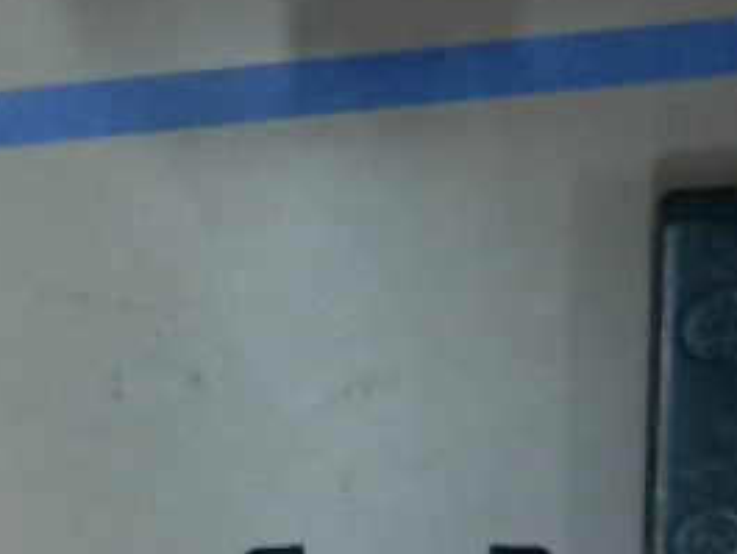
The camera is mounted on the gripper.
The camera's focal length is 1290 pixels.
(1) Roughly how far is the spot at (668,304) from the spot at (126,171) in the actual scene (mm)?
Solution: Approx. 93 millimetres.
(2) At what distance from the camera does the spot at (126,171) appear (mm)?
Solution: Approx. 214 millimetres.
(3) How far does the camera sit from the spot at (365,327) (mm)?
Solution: Approx. 230 millimetres.
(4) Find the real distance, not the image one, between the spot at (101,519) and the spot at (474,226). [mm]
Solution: Approx. 93 millimetres.
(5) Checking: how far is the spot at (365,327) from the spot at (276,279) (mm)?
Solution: Approx. 18 millimetres.
